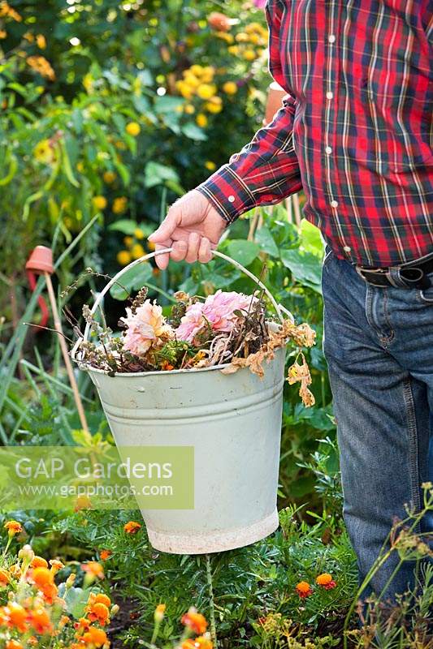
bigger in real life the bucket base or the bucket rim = The bucket rim.
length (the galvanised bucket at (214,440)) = 0.5 metres.
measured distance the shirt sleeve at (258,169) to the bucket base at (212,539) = 0.6 metres.
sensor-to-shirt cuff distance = 2.2 metres.
